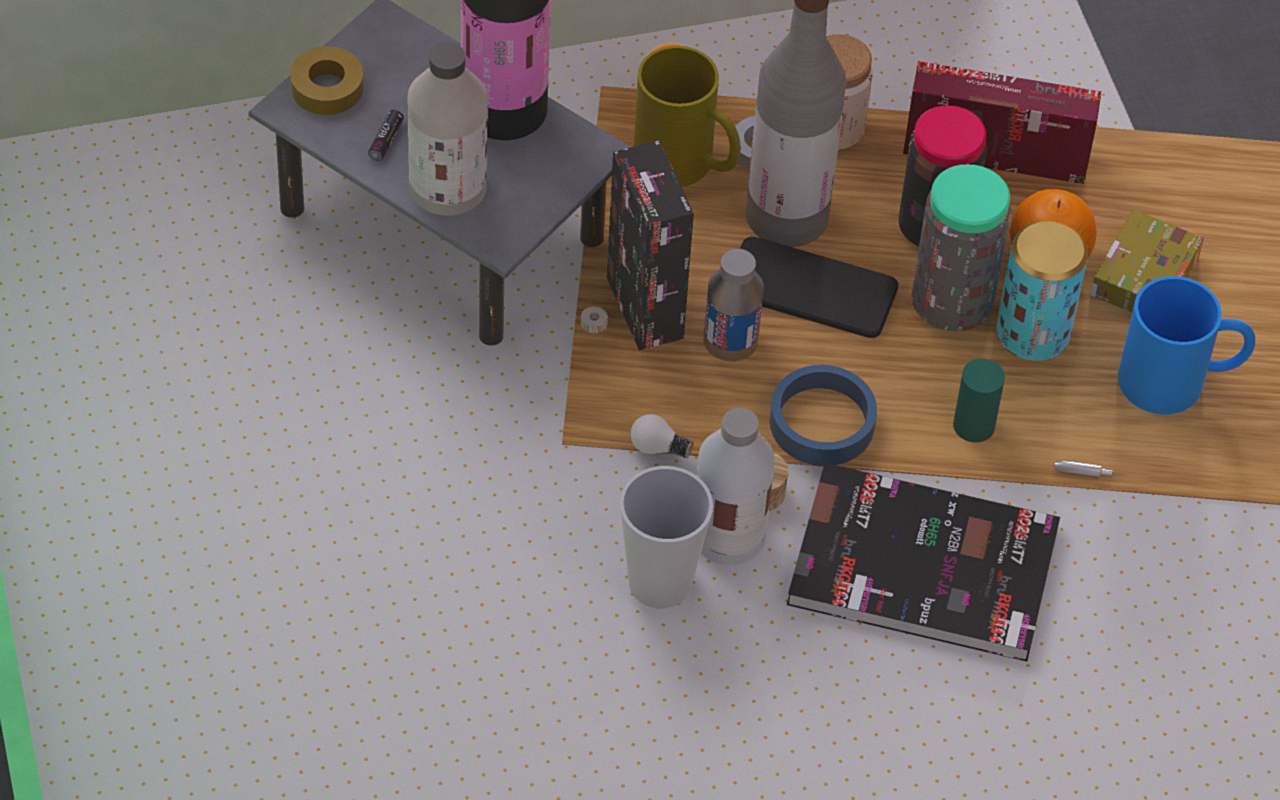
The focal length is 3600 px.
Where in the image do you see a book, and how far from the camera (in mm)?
(924,561), 3035 mm

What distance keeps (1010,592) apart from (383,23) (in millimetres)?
764

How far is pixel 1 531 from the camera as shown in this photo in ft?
9.96

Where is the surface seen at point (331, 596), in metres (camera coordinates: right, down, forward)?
(-0.258, 0.164, 3.011)

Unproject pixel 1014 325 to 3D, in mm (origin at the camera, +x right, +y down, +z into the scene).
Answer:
(328, -65, 3156)

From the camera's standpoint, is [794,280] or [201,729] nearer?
[201,729]

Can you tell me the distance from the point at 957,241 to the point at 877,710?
16.58 inches

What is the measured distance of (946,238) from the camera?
3.10 meters

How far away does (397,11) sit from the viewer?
3.23m

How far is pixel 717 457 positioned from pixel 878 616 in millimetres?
197

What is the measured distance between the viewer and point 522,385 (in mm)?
3151

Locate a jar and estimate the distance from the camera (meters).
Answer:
(961, 248), 3.104 meters

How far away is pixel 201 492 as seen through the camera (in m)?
3.07

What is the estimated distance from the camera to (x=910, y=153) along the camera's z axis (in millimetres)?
3185

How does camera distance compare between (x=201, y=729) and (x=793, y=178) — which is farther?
(x=793, y=178)

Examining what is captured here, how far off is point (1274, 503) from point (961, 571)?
29.2cm

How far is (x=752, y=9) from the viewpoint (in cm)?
363.8

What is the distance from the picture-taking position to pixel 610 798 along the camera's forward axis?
2905 millimetres

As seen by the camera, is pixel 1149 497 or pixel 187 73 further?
pixel 187 73
